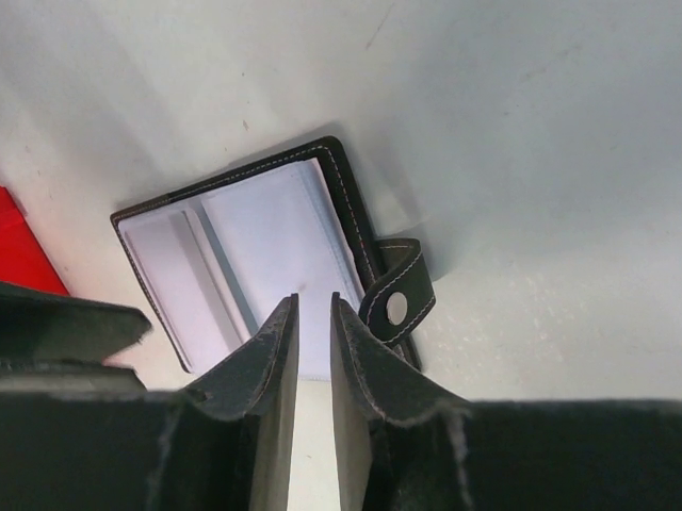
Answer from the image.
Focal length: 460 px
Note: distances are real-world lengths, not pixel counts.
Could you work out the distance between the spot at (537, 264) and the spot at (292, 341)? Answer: 3.3 in.
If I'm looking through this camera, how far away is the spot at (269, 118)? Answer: 6.9 in.
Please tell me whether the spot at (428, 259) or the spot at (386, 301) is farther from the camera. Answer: The spot at (428, 259).
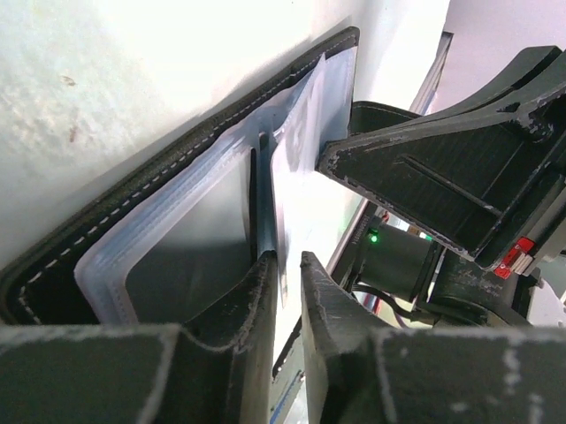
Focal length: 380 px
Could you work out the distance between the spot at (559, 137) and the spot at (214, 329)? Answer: 6.2 in.
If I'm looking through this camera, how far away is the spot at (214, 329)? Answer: 3.0 in.
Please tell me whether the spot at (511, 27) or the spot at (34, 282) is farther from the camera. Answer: The spot at (511, 27).
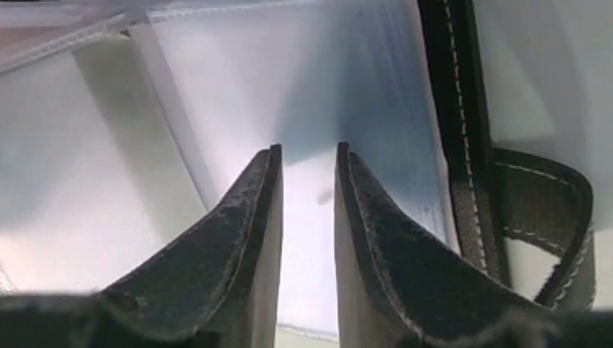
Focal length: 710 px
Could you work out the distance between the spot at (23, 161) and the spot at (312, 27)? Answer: 3.0 in.
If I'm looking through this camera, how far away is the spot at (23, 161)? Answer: 6.5 in.
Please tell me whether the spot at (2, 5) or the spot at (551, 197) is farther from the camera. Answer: The spot at (2, 5).
